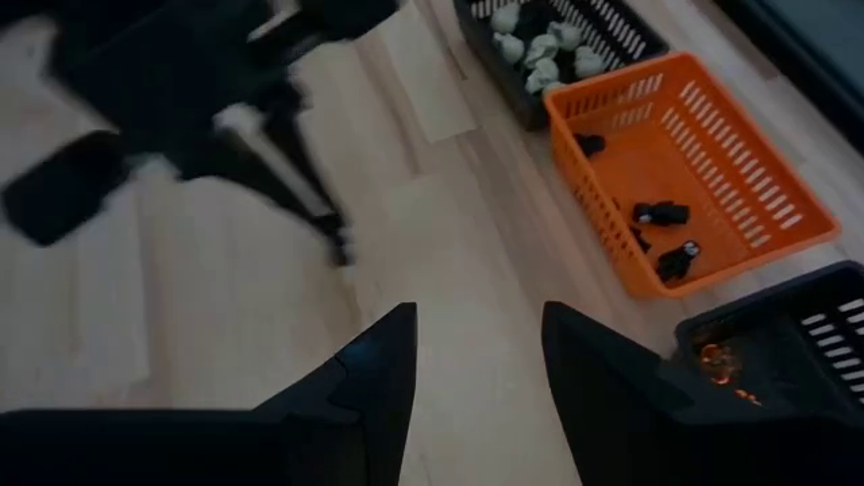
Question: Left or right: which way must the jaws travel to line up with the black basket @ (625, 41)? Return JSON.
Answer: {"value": "right"}

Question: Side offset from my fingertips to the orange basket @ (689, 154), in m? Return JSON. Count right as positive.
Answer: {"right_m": 0.176}

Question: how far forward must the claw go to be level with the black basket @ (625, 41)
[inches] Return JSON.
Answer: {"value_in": 10.8}

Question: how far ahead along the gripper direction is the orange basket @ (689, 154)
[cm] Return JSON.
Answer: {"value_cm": 22.8}

